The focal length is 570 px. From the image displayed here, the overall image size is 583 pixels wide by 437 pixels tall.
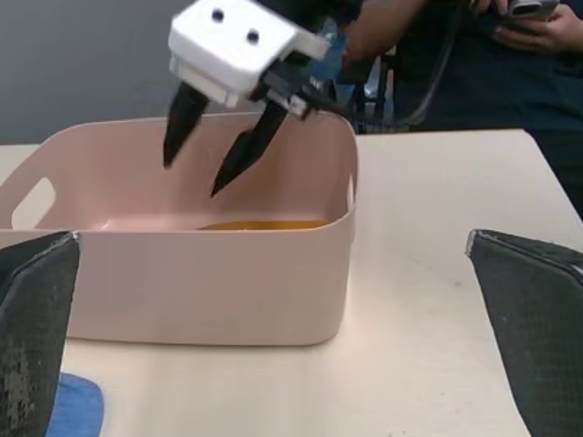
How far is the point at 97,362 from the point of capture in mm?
344

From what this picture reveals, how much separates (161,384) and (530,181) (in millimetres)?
339

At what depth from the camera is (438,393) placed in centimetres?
31.5

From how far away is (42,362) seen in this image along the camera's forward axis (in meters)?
0.08

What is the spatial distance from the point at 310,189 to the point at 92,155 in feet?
0.56

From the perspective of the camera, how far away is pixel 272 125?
0.36 m

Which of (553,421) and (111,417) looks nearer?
(553,421)

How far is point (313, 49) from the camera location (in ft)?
1.00

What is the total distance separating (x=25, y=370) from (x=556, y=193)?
0.47 meters

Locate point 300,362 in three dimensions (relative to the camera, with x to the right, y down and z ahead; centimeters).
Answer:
(0.4, 8.4, 33.6)

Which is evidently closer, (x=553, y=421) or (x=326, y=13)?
(x=553, y=421)

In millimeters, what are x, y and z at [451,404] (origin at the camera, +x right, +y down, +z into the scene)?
(82, 96, 309)

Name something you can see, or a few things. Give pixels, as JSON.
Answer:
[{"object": "seated person", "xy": [482, 36]}]

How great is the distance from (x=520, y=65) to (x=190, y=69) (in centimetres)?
86.0

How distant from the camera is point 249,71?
0.26 meters

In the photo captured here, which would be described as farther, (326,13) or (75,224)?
(75,224)

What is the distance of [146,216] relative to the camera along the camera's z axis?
45.2 centimetres

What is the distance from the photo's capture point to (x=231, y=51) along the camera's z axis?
26.0cm
